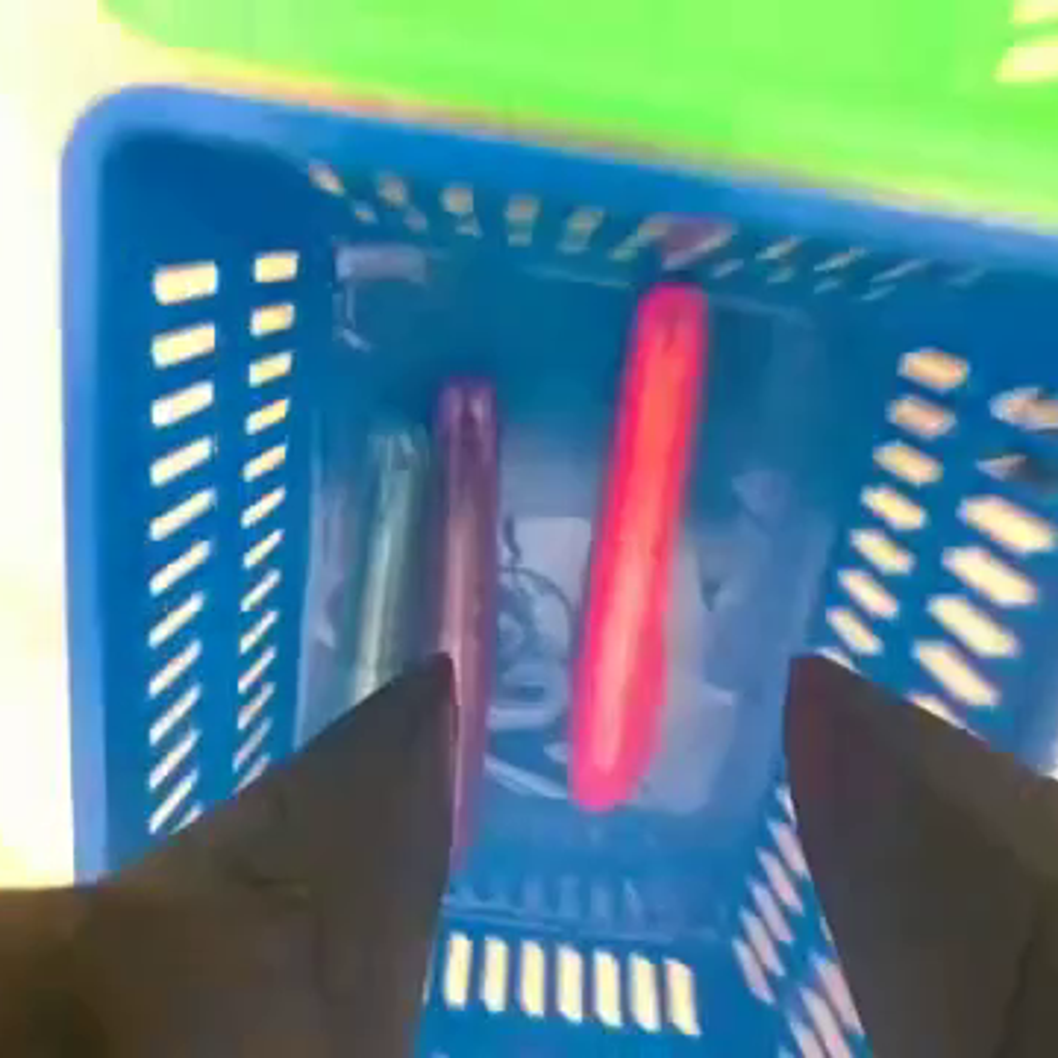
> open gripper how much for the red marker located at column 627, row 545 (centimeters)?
1.3cm.
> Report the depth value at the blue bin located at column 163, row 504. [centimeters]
11.2cm.
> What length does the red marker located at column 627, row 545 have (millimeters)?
89mm.
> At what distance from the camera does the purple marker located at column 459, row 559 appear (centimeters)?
15.6cm.
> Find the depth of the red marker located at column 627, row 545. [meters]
0.152m.
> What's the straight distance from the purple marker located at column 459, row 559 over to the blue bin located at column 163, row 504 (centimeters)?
5.5cm.
